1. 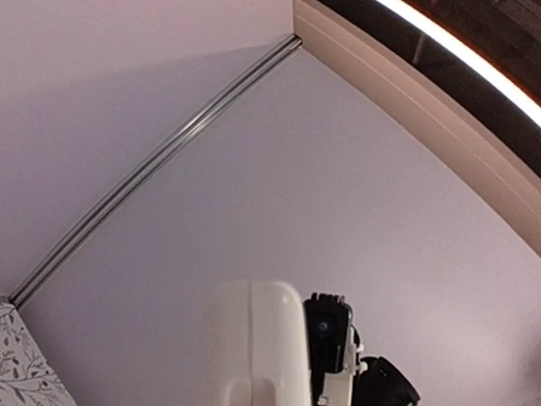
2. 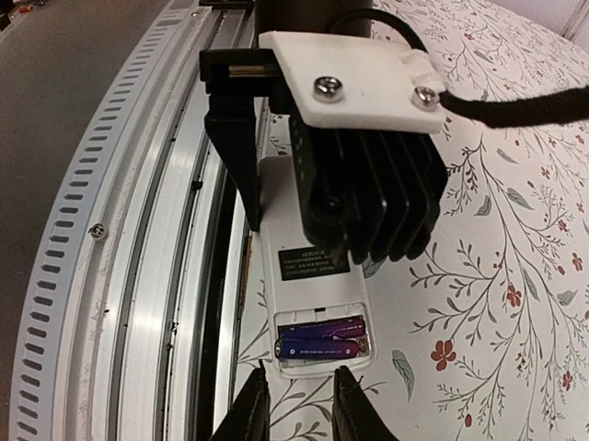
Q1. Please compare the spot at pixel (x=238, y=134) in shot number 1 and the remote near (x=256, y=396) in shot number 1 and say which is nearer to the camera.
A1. The remote near (x=256, y=396) in shot number 1.

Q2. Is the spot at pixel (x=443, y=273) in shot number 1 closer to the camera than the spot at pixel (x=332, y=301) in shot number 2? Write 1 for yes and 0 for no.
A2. 0

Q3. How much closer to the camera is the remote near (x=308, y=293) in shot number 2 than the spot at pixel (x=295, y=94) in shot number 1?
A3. 78.8 centimetres.

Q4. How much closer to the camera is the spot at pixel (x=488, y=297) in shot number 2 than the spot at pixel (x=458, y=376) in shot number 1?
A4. 53.7 centimetres.

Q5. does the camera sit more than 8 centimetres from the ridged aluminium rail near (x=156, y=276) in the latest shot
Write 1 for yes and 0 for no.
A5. 1

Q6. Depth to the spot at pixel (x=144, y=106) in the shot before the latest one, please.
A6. Around 77.4 centimetres.

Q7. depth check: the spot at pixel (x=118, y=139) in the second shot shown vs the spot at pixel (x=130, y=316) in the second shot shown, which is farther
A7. The spot at pixel (x=118, y=139) in the second shot shown.

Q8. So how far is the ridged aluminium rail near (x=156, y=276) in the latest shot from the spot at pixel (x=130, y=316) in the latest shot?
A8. Around 3.0 centimetres.

